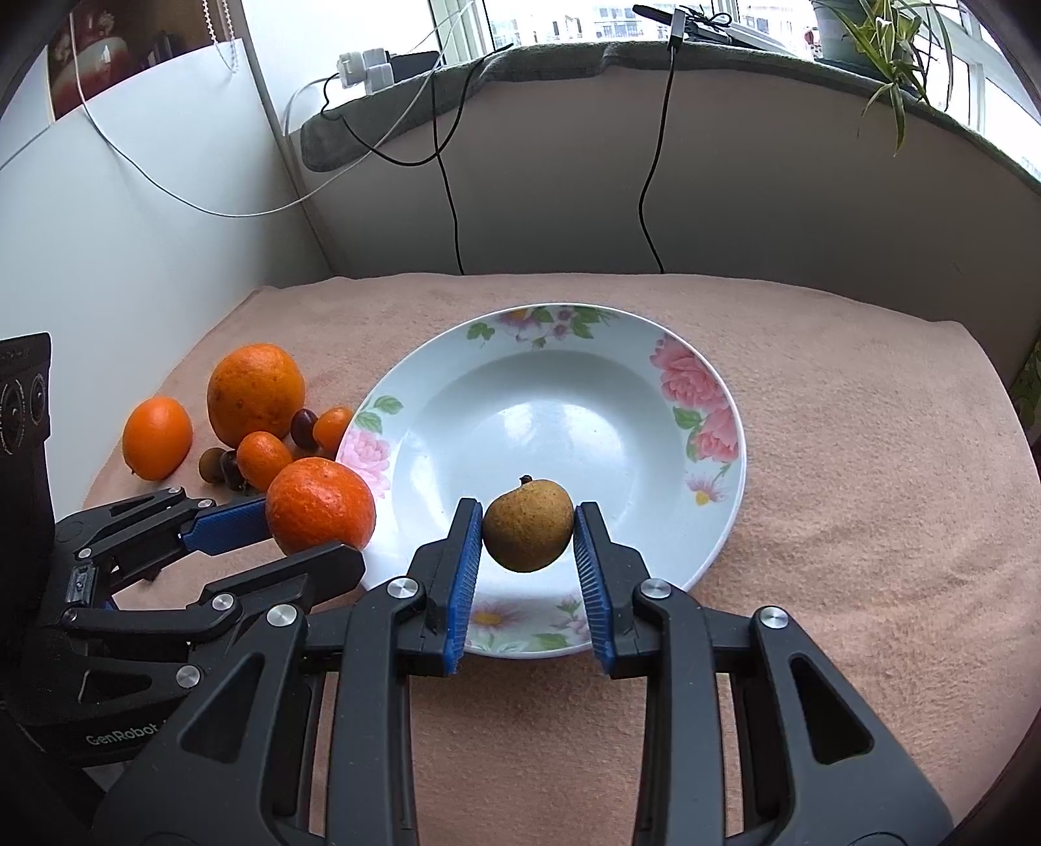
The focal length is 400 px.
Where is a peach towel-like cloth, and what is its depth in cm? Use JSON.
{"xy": [846, 494], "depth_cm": 13.9}
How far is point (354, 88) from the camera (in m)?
0.402
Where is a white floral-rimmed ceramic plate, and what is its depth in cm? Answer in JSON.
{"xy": [709, 455], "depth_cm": 14.6}
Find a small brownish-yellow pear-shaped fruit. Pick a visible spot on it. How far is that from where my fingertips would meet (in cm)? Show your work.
Where the fingertips would meet: pixel (526, 521), depth ≈ 12.9 cm
Small brownish-yellow pear-shaped fruit: pixel (528, 524), depth ≈ 10.9 cm
Forward = object depth - fingertip depth = 10.9 - 12.9 = -2.0 cm
Right of the fingertips ≈ 0.1 cm
Down from the fingertips ≈ -0.5 cm
Distance = sqrt(forward^2 + right^2 + down^2) = sqrt((-2.0)^2 + 0.1^2 + (-0.5)^2) = 2.1 cm
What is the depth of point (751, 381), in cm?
19.6
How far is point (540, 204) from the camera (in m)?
0.391
